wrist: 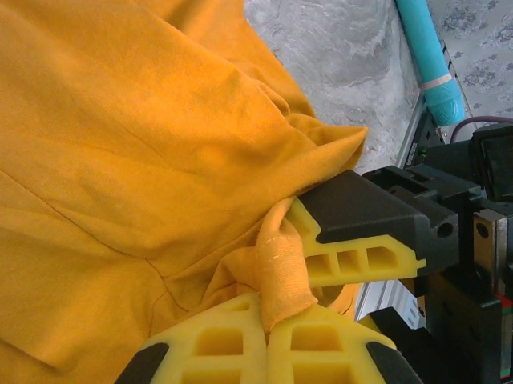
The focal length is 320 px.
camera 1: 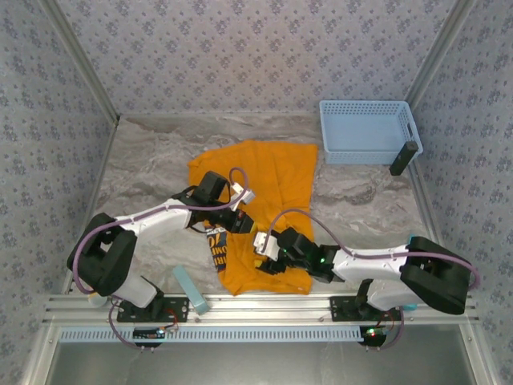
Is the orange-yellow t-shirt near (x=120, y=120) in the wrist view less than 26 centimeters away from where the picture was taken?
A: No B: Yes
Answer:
B
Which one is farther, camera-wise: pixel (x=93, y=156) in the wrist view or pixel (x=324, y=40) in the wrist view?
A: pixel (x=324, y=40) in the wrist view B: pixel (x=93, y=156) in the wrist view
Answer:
A
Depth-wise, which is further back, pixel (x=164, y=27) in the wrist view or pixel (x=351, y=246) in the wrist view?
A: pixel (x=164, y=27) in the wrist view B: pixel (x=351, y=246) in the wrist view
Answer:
A
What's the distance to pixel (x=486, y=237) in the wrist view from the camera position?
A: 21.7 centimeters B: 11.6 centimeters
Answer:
B
